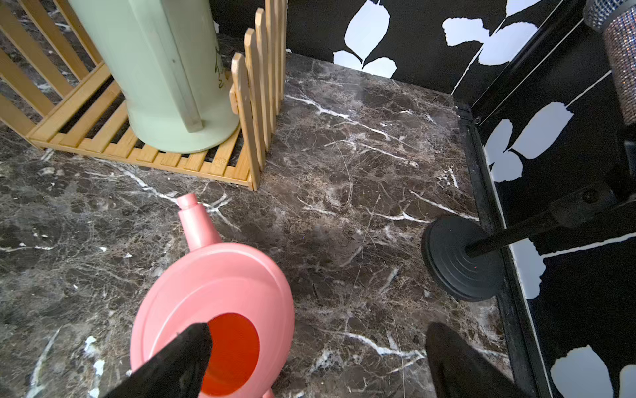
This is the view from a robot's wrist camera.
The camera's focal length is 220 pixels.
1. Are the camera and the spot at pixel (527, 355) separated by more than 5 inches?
yep
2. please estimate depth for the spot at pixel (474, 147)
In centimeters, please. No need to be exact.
Somewhere near 47 centimeters.
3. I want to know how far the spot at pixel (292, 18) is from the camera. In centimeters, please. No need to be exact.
The camera is 45 centimeters from the spot at pixel (292, 18).
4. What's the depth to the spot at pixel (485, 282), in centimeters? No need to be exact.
That's 29 centimeters.
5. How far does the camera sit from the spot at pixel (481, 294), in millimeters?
Depth: 286 millimeters.
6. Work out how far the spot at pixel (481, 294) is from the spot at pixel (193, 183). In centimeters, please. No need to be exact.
That's roughly 41 centimeters.
